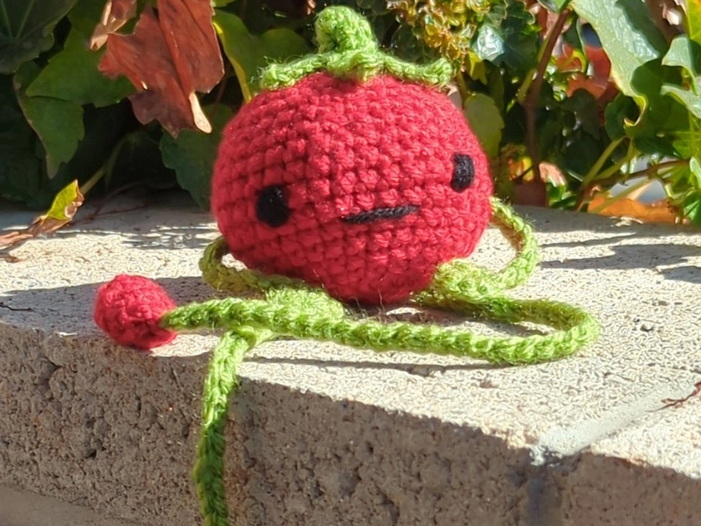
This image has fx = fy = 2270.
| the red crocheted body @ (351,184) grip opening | 8.6cm |
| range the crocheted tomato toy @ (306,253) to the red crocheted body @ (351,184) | 2.8cm |
